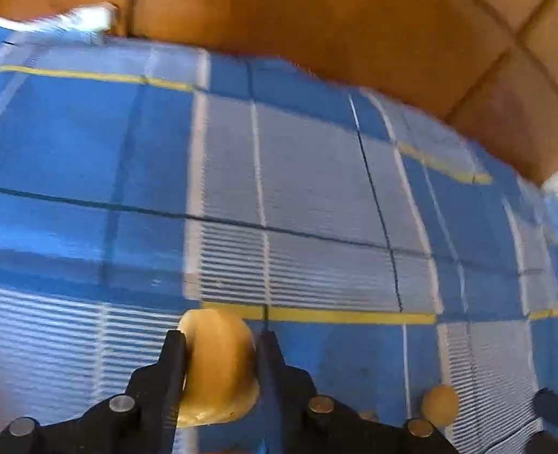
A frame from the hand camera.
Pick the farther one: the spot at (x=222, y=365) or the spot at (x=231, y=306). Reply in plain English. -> Of the pair the spot at (x=222, y=365) and the spot at (x=231, y=306), the one farther out is the spot at (x=231, y=306).
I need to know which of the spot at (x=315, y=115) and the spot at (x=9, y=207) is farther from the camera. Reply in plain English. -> In this photo, of the spot at (x=315, y=115) and the spot at (x=9, y=207), the more distant one is the spot at (x=315, y=115).
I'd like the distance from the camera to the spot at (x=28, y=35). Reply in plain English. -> Measured from the camera, the spot at (x=28, y=35) is 18.9 cm away.
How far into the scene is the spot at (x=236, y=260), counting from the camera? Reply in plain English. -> The camera is separated from the spot at (x=236, y=260) by 16.9 cm.
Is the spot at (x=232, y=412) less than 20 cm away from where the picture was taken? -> yes
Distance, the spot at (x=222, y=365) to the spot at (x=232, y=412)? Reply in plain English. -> Measured in 3D, the distance from the spot at (x=222, y=365) to the spot at (x=232, y=412) is 2.0 cm.
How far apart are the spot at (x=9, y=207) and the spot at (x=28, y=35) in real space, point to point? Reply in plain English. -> The spot at (x=9, y=207) and the spot at (x=28, y=35) sit about 18.8 cm from each other.
